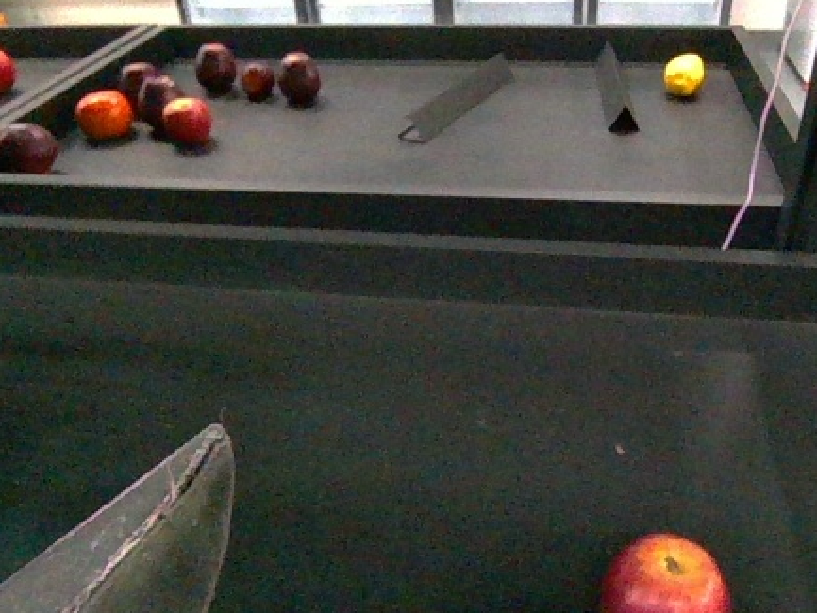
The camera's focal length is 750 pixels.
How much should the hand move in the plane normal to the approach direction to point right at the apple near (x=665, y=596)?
right: 10.4 cm / down: 32.1 cm
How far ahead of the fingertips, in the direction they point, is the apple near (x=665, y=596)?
roughly 22.6 cm
